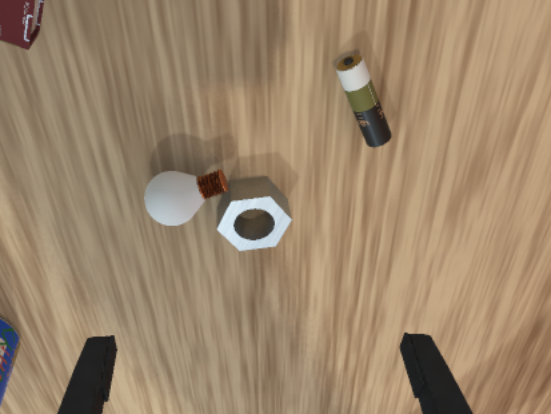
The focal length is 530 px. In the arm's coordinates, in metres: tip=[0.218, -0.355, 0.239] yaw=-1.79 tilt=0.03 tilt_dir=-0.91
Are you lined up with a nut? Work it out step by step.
Nut: pixel (255, 227)
Where the gripper would land: (234, 72)
Gap right in the picture ≈ 0.013 m
Gap up in the picture ≈ -0.096 m
Picture right, in the arm's axes = (cos(yaw), sin(yaw)) = (cos(-1.79), sin(-1.79)) = (-0.217, -0.976)
Picture up, in the arm's axes = (-sin(yaw), cos(yaw)) = (0.976, -0.217)
Move = gap right * picture right + gap up * picture up = 0.013 * (-0.217, -0.976) + (-0.096) * (0.976, -0.217) = (-0.097, 0.008) m
Goal = tip + move = (0.218, -0.355) + (-0.097, 0.008) = (0.121, -0.347) m
Length of the move = sqrt((-0.097)^2 + 0.008^2) = 0.097 m
Lined up (within 0.02 m)? 0.097 >= 0.02, so no
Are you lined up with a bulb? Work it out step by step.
Bulb: pixel (180, 195)
Where the gripper would land: (234, 72)
Gap right in the picture ≈ -0.030 m
Gap up in the picture ≈ -0.059 m
Picture right, in the arm's axes = (cos(yaw), sin(yaw)) = (cos(-1.79), sin(-1.79)) = (-0.217, -0.976)
Picture up, in the arm's axes = (-sin(yaw), cos(yaw)) = (0.976, -0.217)
Move = gap right * picture right + gap up * picture up = -0.030 * (-0.217, -0.976) + (-0.059) * (0.976, -0.217) = (-0.051, 0.042) m
Goal = tip + move = (0.218, -0.355) + (-0.051, 0.042) = (0.167, -0.313) m
Length of the move = sqrt((-0.051)^2 + 0.042^2) = 0.066 m
Lined up (within 0.02 m)? 0.066 >= 0.02, so no
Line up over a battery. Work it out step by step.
Battery: pixel (363, 100)
Where the gripper would land: (234, 72)
Gap right in the picture ≈ 0.065 m
Gap up in the picture ≈ -0.008 m
Picture right, in the arm's axes = (cos(yaw), sin(yaw)) = (cos(-1.79), sin(-1.79)) = (-0.217, -0.976)
Picture up, in the arm's axes = (-sin(yaw), cos(yaw)) = (0.976, -0.217)
Move = gap right * picture right + gap up * picture up = 0.065 * (-0.217, -0.976) + (-0.008) * (0.976, -0.217) = (-0.022, -0.062) m
Goal = tip + move = (0.218, -0.355) + (-0.022, -0.062) = (0.196, -0.417) m
Length of the move = sqrt((-0.022)^2 + (-0.062)^2) = 0.066 m
Already lined up (within 0.02 m)? 0.066 >= 0.02, so no
